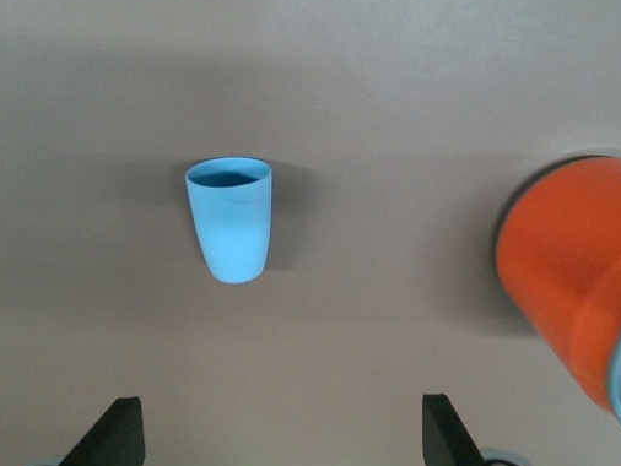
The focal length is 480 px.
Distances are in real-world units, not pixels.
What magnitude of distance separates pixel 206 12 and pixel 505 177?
0.316m

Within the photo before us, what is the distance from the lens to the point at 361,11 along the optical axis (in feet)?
1.329

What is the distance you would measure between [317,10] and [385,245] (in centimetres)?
23.5

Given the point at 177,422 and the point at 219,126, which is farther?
the point at 177,422

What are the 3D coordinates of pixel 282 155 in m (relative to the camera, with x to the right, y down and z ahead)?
(-0.027, -0.075, 0.457)

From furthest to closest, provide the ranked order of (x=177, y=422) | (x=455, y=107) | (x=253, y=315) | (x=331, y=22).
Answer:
(x=177, y=422), (x=253, y=315), (x=455, y=107), (x=331, y=22)

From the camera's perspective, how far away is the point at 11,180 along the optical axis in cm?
47.1

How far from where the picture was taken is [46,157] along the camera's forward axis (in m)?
0.461

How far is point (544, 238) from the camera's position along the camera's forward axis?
40.5 centimetres

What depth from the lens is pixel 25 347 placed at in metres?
0.552

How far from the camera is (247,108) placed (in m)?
0.440

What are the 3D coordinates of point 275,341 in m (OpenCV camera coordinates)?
(-0.040, 0.124, 0.545)

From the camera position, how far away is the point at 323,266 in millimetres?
505

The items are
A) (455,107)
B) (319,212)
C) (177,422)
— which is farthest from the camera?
(177,422)

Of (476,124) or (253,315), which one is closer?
(476,124)

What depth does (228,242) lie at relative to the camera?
0.427 metres

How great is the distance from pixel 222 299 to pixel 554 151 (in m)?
0.371

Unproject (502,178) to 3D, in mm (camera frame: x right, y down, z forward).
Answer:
(189, -54, 463)

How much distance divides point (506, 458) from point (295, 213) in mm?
431

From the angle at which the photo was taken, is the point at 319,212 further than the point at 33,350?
No

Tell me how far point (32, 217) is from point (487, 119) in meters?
0.462

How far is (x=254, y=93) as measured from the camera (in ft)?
1.426

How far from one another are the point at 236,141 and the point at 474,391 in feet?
1.326
